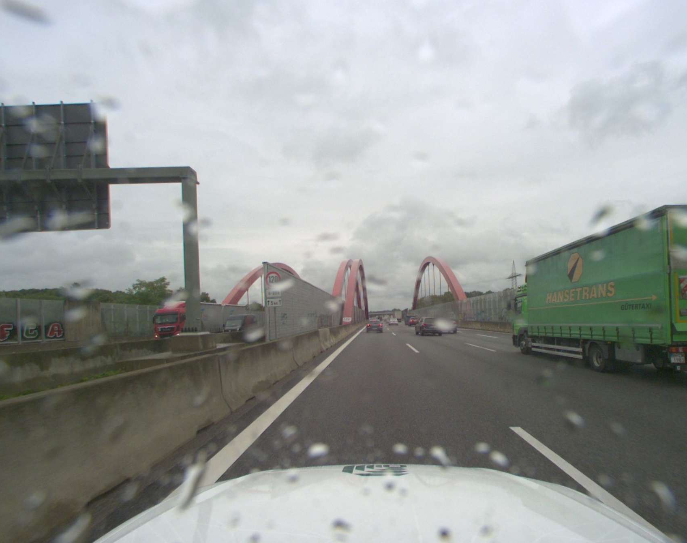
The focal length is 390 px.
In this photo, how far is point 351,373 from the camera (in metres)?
10.5

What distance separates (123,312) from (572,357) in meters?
50.2

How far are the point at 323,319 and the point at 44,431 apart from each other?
3890 cm

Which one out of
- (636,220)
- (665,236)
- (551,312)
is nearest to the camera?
(665,236)

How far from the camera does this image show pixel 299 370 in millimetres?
11772

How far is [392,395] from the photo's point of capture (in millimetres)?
7566

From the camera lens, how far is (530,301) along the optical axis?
590 inches

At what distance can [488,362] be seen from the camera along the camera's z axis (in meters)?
12.6

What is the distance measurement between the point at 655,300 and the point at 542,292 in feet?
18.3

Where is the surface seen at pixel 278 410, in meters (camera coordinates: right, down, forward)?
(-1.10, 2.34, 6.53)

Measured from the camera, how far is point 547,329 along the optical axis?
42.7 feet

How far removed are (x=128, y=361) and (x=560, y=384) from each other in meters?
11.7

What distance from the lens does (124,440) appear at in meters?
3.98

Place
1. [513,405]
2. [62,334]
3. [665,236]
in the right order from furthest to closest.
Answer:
[62,334]
[665,236]
[513,405]

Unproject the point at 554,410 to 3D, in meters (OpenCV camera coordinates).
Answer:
(3.39, 2.20, 5.90)

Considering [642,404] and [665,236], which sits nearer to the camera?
[642,404]

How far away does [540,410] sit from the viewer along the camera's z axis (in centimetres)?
591

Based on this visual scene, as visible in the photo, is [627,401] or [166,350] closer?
[627,401]

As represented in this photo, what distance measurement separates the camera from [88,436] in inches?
138

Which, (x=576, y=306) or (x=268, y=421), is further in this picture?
(x=576, y=306)

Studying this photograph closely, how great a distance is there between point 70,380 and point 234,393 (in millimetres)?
6381

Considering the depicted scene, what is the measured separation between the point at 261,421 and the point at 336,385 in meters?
3.22

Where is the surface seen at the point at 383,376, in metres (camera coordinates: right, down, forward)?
(1.06, 2.72, 9.98)
